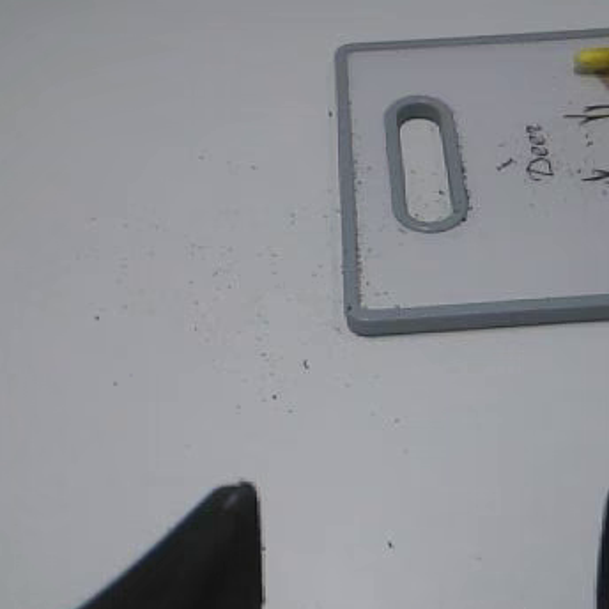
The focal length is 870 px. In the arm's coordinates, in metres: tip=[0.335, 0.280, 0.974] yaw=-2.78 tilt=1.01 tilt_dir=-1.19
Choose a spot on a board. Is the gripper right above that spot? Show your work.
Board: pixel (553, 275)
Spot straight below the gripper: below the picture
Offset right in the picture ≈ 0.060 m
Offset up in the picture ≈ 0.237 m
Picture right, in the arm's axes = (cos(yaw), sin(yaw)) = (cos(-2.78), sin(-2.78)) = (-0.935, -0.354)
Picture up, in the arm's axes = (-sin(yaw), cos(yaw)) = (0.354, -0.935)
Move = offset right * picture right + offset up * picture up = 0.060 * (-0.935, -0.354) + 0.237 * (0.354, -0.935) = (0.028, -0.243) m
New position = tip + move = (0.335, 0.280) + (0.028, -0.243) = (0.363, 0.037) m
Length of the move = sqrt(0.028^2 + (-0.243)^2) = 0.245 m
Lined up (within 0.02 m)? 0.245 >= 0.02, so no
